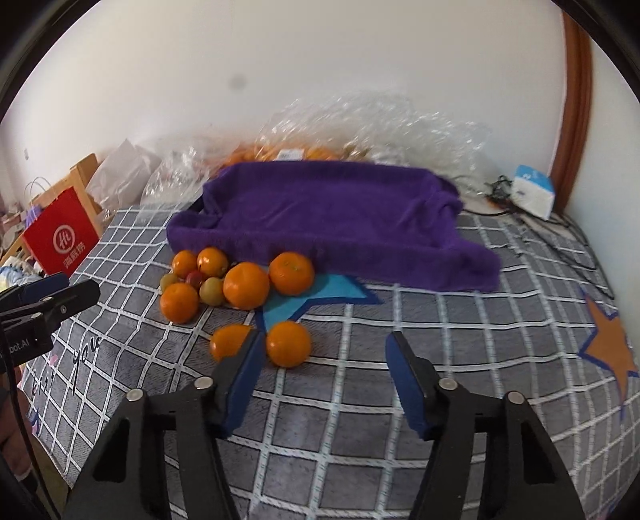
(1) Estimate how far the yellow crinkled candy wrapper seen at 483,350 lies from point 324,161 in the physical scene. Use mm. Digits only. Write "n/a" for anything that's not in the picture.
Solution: n/a
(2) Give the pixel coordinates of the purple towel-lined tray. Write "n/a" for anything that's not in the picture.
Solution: 328,215
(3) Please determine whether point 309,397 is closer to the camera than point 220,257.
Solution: yes
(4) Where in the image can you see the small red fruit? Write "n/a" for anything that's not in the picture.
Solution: 195,277
